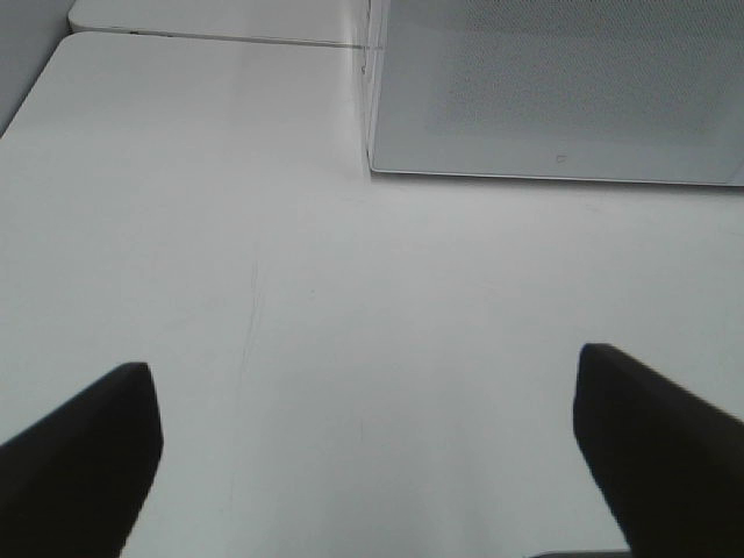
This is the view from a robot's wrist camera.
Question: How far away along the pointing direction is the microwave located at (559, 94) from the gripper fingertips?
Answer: 38 centimetres ahead.

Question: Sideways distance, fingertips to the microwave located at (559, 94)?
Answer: I'd say 16 centimetres right.

